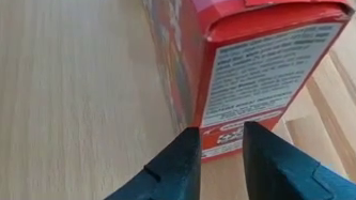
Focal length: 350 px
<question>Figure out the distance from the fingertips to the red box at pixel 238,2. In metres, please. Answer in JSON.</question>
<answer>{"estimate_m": 0.044}</answer>
